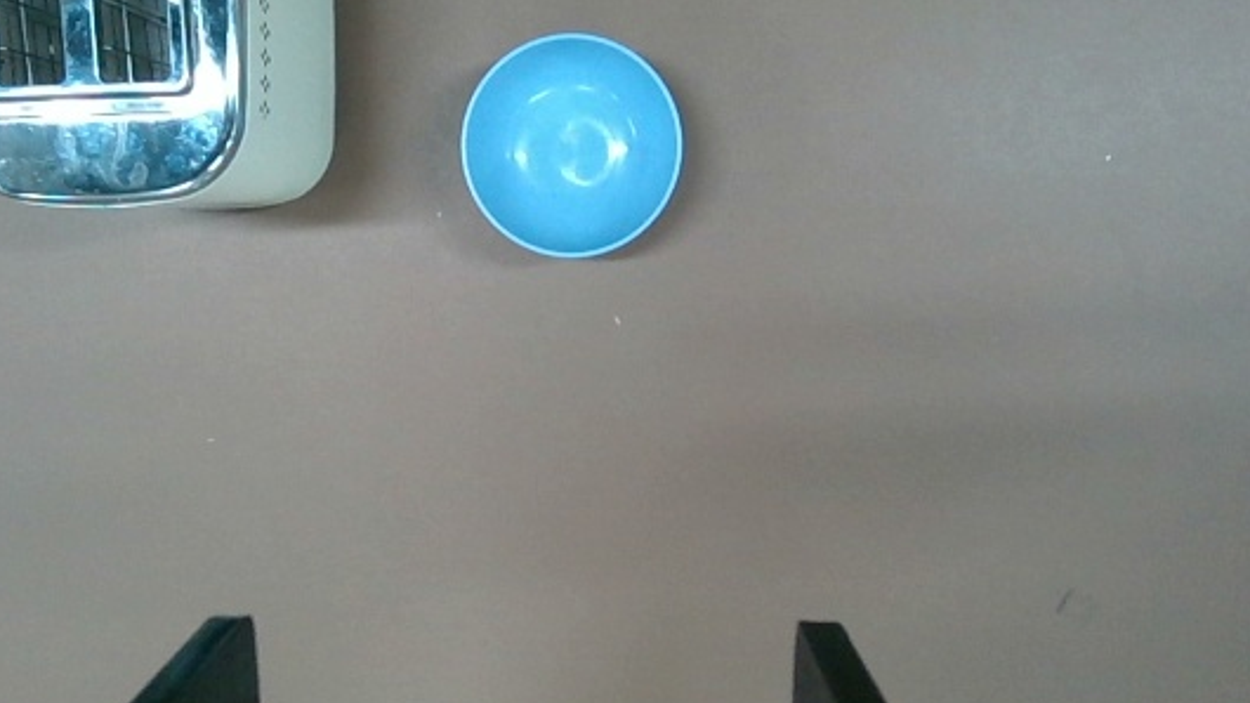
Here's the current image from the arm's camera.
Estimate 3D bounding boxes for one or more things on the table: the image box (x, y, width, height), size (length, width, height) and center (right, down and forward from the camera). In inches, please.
1. blue bowl: [462, 33, 220, 224]; [5.3, 5.2, 1.5]; [-1.3, -5.2, 23.1] in

